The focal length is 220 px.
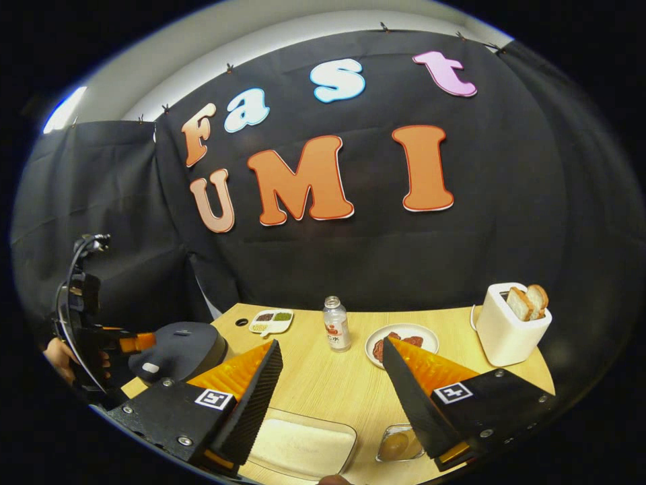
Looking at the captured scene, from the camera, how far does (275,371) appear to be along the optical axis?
12.0 centimetres

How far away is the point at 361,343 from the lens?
0.576 meters

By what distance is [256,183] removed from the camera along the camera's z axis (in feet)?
2.548

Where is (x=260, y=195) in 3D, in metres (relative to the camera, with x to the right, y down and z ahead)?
(-0.238, -0.203, 0.786)

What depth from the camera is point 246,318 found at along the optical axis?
82.0 centimetres

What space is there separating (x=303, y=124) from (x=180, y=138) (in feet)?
2.385

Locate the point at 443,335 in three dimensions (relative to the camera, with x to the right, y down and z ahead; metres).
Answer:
(0.355, 0.310, 0.508)

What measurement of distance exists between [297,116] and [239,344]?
0.935 meters

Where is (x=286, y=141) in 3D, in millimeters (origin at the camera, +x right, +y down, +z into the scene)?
(-129, -408, 684)

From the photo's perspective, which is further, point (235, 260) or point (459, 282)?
point (235, 260)

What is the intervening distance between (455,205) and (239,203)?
0.801 m

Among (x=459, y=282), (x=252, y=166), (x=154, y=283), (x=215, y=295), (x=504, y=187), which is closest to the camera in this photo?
(x=504, y=187)

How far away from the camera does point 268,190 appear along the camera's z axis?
2.520 ft

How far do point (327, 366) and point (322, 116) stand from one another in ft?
2.864

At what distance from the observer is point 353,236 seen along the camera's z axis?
72.4 cm

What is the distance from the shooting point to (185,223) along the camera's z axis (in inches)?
37.99

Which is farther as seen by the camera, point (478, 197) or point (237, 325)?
point (237, 325)

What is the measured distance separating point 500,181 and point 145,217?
59.17 inches

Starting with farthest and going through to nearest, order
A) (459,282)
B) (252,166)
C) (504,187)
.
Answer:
1. (252,166)
2. (459,282)
3. (504,187)

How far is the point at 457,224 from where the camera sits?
591mm

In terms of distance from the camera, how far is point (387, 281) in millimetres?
730

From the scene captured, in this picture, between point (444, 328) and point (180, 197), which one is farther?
point (180, 197)

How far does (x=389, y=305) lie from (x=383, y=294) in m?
0.060
